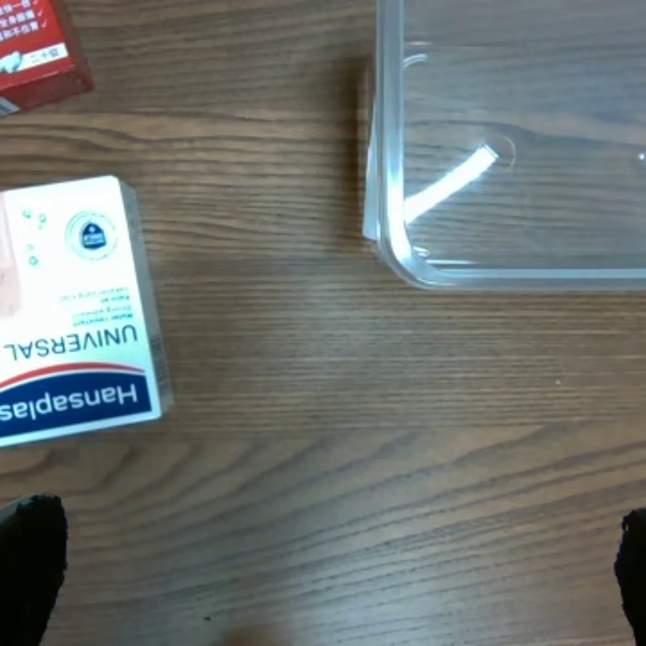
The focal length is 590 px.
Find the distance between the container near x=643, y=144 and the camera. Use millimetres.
Roughly 306 mm from the viewpoint.
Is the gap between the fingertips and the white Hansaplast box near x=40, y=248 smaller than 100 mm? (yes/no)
no
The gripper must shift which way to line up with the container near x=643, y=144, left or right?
Pretty sure it's right.
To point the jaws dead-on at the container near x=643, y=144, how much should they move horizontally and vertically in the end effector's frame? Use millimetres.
Move 161 mm to the right and 23 mm up.
